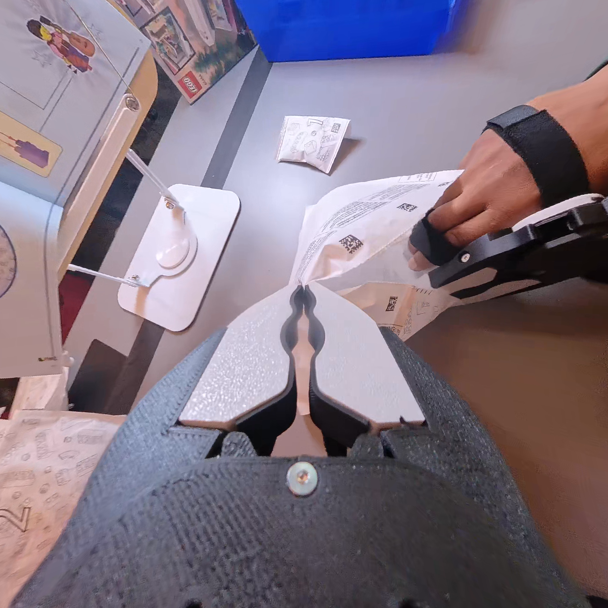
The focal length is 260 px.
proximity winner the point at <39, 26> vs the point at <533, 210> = The point at <533, 210>.
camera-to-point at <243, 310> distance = 34.1 centimetres.
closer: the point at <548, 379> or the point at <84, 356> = The point at <548, 379>.
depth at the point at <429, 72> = 33.2 centimetres.
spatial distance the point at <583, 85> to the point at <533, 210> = 7.6 centimetres.
